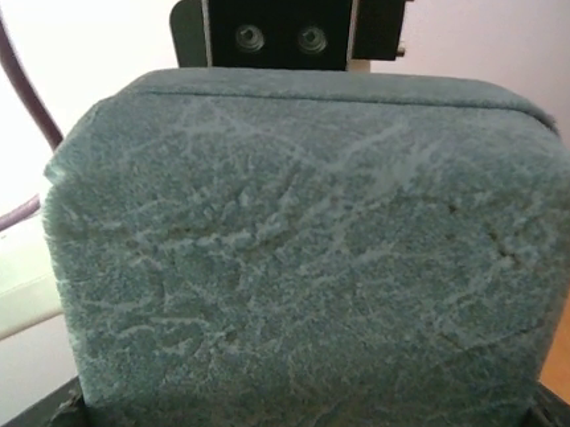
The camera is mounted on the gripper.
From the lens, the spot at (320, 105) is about 6.4 centimetres away.
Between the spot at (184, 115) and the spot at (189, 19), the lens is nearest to the spot at (184, 115).
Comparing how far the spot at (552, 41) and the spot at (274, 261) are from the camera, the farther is the spot at (552, 41).
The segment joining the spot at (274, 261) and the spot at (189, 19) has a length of 18.9 centimetres.
